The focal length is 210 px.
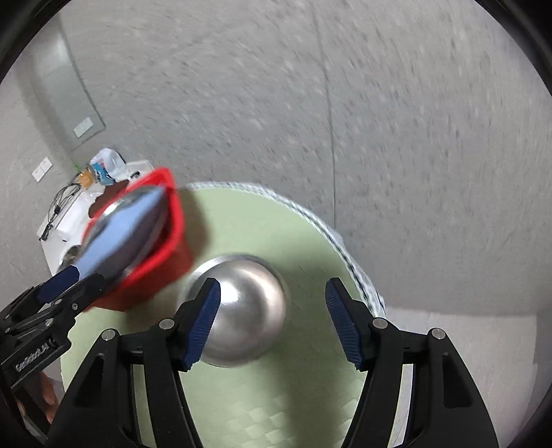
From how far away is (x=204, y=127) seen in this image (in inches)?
18.81

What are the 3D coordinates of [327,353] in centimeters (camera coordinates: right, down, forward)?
(5.5, 13.0, 18.2)

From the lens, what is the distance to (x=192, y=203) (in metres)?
0.363

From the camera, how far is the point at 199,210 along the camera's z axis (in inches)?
13.67

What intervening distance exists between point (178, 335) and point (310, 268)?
0.195 metres

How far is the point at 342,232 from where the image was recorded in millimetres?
630

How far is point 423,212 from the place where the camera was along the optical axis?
0.442 metres

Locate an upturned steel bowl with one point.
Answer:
(241, 309)

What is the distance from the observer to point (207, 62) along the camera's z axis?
0.326 metres

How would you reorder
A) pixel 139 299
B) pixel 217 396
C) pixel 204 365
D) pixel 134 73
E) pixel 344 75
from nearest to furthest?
pixel 217 396 < pixel 204 365 < pixel 139 299 < pixel 344 75 < pixel 134 73

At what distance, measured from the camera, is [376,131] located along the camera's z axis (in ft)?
1.126

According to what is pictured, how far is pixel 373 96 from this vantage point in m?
0.290

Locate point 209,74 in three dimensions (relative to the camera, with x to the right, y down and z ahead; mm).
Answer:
(-133, -317, 349)

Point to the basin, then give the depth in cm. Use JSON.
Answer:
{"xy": [162, 254], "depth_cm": 21.0}

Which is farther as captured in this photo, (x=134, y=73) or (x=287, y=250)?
(x=134, y=73)

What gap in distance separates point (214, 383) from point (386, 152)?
0.476 m

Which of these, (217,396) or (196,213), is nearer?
(217,396)

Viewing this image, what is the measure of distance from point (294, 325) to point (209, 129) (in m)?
0.478

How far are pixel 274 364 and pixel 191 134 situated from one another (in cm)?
55.5
